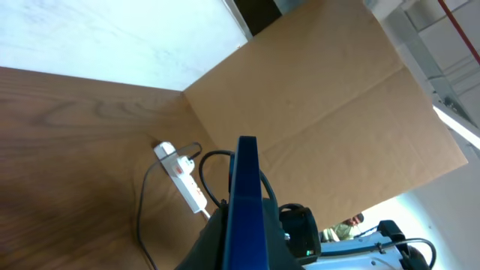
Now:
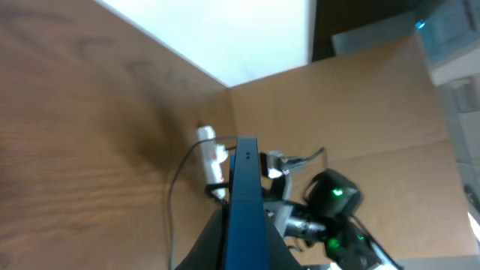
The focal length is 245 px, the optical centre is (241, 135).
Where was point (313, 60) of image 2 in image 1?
[254, 34]
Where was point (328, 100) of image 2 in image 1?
[280, 68]
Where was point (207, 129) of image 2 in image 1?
[163, 145]
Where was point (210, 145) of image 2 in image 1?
[171, 160]
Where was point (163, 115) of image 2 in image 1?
[103, 152]
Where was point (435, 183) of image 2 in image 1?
[407, 112]
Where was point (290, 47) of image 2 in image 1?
[220, 31]
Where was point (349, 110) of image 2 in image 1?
[304, 71]
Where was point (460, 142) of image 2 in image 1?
[428, 60]
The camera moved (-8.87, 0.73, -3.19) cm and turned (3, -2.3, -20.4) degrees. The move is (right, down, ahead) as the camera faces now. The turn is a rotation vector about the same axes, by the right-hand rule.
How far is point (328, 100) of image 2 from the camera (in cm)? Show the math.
Match in image 1: (280, 68)
Lens distortion: small
With the camera's turn undone = (280, 68) rotated by (-3, 2.3, 20.4) degrees = (308, 100)
Shift in x = 308 - 328 = -20 px
Pixels from centre = 308 - 241 = 67 px
Depth = (focal length * move right - pixels from centre * move ahead) / shift = (245 * (-8.87) - 67 * (-3.19)) / (-20) = (-2173.15 - (-213.73)) / (-20) = -1959.42 / (-20) = 98.0 cm
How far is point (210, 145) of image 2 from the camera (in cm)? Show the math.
Match in image 1: (171, 160)
Lens distortion: small
With the camera's turn undone = (171, 160) rotated by (-3, 2.3, 20.4) degrees = (175, 148)
Shift in x = 175 - 210 = -35 px
Pixels from centre = 175 - 241 = -66 px
Depth = (focal length * move right - pixels from centre * move ahead) / shift = (245 * (-8.87) - (-66) * (-3.19)) / (-35) = (-2173.15 - 210.54) / (-35) = -2383.69 / (-35) = 68.1 cm
